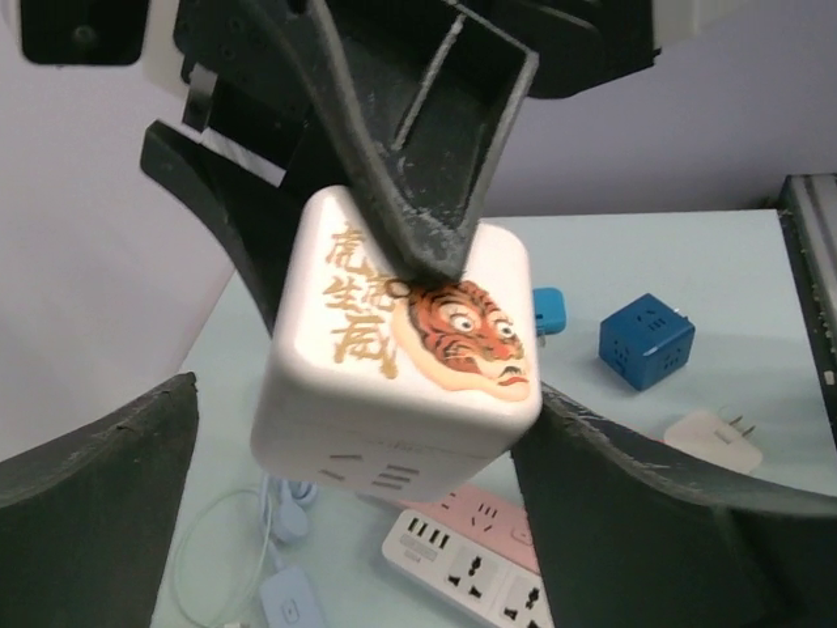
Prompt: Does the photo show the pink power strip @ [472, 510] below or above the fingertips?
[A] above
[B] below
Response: B

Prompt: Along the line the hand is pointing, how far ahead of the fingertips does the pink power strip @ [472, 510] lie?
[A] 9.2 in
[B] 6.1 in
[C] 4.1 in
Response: C

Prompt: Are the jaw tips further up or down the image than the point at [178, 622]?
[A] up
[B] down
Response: A

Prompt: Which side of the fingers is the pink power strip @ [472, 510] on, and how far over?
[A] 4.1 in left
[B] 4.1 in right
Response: B

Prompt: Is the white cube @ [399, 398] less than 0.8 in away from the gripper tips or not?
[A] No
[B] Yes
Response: A

